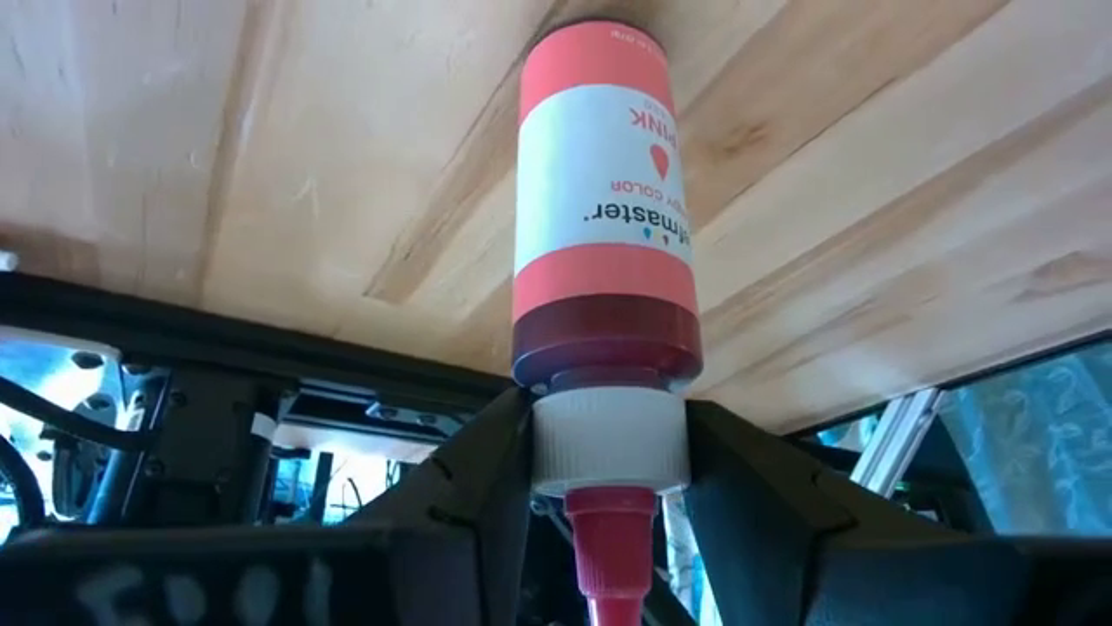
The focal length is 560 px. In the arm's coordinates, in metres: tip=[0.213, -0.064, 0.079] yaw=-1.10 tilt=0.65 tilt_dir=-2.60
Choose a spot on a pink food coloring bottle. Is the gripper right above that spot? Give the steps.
Pink food coloring bottle: at (607, 207)
Going straight down, the gripper lands at: (579, 128)
Error right in the picture ≈ 0.000 m
Error up in the picture ≈ 0.027 m, after correcting for the viewing angle (in raw pixels, the point is below the landing spot)
Picture right, in the arm's axes = (cos(yaw), sin(yaw)) = (cos(-1.10), sin(-1.10)) = (0.454, -0.891)
Picture up, in the arm's axes = (-sin(yaw), cos(yaw)) = (0.891, 0.454)
Move = error right × picture right + error up × picture up = 0.000 × (0.454, -0.891) + 0.027 × (0.891, 0.454) = (0.024, 0.012) m
Goal = tip + move = (0.213, -0.064) + (0.024, 0.012) = (0.237, -0.052) m
Distance to move = √(0.024² + 0.012²) = 0.027 m
Lined up (within 0.02 m)? 0.027 ≥ 0.02, so no
